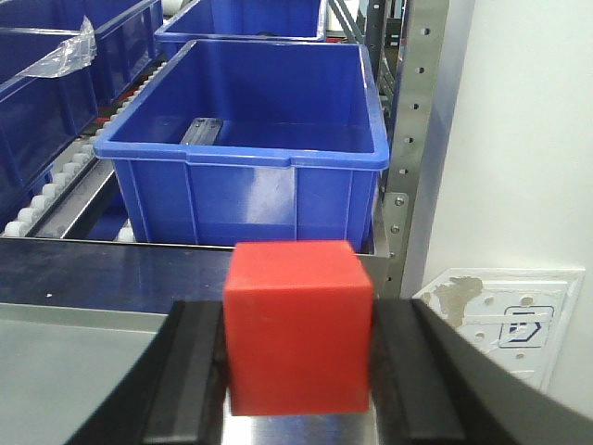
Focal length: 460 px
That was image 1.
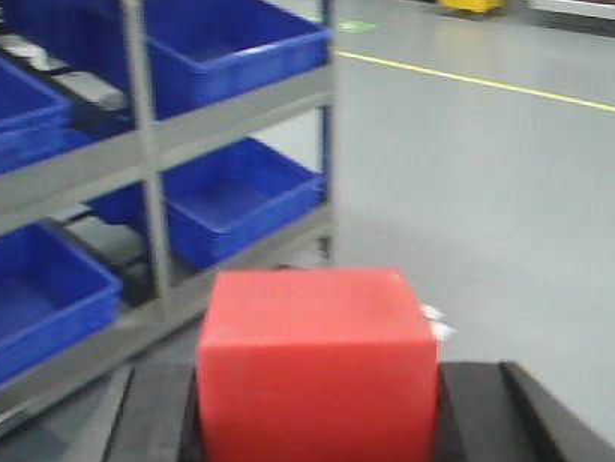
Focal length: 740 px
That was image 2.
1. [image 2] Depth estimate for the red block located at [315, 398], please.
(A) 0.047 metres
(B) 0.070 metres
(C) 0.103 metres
C
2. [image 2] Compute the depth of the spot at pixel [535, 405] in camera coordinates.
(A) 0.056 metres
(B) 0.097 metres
B
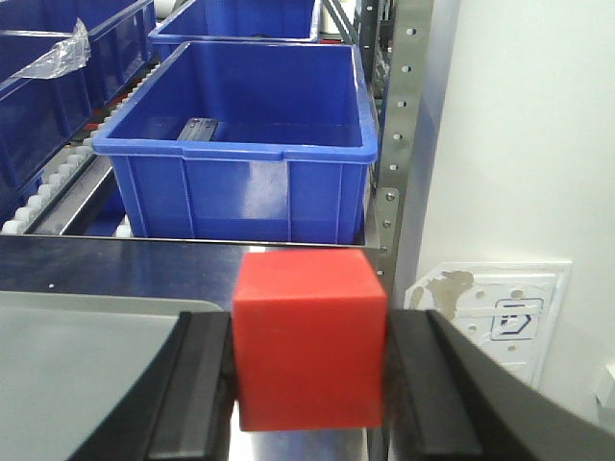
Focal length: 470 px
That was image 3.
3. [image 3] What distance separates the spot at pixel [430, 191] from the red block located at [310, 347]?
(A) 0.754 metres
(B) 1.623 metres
A
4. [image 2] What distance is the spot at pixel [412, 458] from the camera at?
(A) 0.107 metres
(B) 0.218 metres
A
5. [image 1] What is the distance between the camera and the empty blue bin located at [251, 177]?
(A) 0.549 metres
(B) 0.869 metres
A
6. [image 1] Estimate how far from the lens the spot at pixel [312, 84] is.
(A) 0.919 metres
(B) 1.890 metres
A
